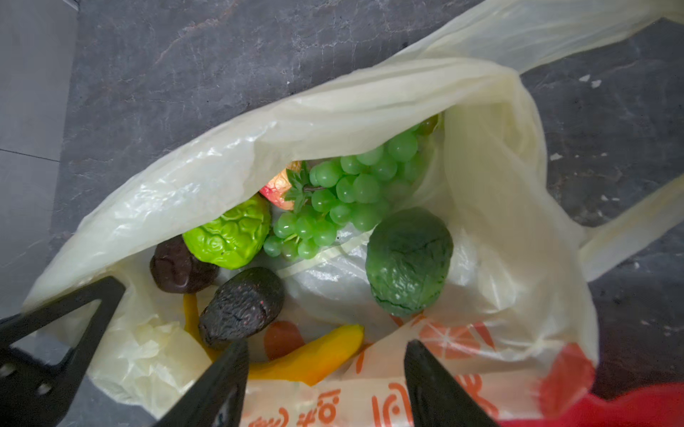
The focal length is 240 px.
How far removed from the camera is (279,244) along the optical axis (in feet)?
0.74

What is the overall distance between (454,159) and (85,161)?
0.48 metres

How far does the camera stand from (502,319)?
143 mm

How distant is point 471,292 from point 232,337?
0.601 feet

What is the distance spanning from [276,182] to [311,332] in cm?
13.1

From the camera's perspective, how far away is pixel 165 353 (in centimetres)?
19.5

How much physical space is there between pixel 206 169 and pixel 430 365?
0.12m

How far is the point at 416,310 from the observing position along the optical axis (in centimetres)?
15.9

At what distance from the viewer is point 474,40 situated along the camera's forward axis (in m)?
0.13

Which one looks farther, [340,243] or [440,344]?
[340,243]

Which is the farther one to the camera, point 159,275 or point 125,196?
point 159,275

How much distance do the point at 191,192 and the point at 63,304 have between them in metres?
0.13

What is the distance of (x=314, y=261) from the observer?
0.735ft

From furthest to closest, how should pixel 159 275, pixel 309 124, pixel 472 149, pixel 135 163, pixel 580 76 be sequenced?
pixel 135 163 → pixel 159 275 → pixel 580 76 → pixel 472 149 → pixel 309 124

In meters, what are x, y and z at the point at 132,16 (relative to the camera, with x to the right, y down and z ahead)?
(-0.272, -0.260, 0.335)

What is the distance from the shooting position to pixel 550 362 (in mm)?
121

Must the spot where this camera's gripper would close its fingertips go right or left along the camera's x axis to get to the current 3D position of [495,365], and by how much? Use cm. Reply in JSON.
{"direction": "right", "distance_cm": 9.4}

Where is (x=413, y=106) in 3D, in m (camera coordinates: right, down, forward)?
(0.038, -0.045, 0.107)

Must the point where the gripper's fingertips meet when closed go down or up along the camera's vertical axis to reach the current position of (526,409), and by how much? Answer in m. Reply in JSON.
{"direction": "down", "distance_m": 0.036}

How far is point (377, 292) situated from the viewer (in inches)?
6.62

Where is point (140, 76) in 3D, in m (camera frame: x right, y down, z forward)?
(-0.250, -0.173, 0.321)

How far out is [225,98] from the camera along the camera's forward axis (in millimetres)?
271

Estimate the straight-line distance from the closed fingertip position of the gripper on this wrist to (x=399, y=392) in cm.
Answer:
7.1

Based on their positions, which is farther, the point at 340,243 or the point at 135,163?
the point at 135,163

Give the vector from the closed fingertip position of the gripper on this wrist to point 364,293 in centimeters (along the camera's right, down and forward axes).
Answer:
(3.3, 1.5, 11.5)

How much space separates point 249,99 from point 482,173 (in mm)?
232

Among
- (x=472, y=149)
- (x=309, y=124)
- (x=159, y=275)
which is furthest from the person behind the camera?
(x=159, y=275)
